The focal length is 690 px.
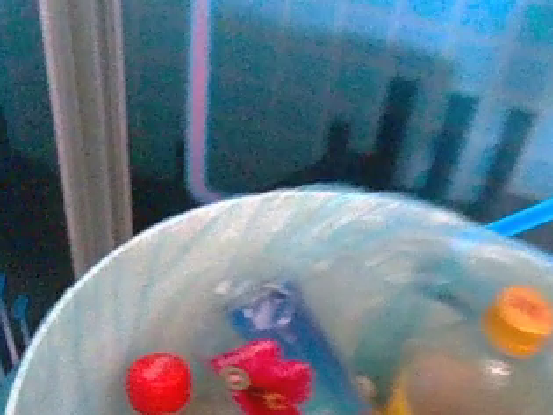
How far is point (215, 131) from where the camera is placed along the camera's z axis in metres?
0.552

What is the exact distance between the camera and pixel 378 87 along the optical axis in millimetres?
491

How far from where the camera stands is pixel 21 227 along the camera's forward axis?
52.9 centimetres

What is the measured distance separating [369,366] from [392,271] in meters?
0.077

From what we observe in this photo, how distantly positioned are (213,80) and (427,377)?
0.895ft

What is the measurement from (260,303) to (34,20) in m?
0.260

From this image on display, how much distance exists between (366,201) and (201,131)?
233mm

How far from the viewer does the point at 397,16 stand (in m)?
0.459

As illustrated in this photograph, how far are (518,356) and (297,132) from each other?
0.886 feet

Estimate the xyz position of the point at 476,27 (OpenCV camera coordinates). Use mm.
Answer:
(131, -117, 447)

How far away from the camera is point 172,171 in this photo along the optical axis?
1.926 ft

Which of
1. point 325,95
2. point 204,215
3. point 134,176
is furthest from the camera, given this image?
point 134,176

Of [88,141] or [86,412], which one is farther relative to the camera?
[88,141]

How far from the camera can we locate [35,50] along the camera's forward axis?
49.1cm

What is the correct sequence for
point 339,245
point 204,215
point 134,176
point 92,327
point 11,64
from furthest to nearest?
point 134,176, point 11,64, point 339,245, point 204,215, point 92,327

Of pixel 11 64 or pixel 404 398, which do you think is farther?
pixel 11 64

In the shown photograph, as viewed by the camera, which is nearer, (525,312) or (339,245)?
(525,312)

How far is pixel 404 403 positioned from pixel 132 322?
15.5 centimetres

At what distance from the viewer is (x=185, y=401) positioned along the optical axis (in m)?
0.321

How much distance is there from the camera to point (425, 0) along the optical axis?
1.470 feet

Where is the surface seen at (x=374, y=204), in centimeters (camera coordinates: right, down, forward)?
(5.2, -0.1, 35.6)

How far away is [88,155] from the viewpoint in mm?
559

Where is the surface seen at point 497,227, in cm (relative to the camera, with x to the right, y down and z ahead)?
(17.5, 1.5, 52.5)
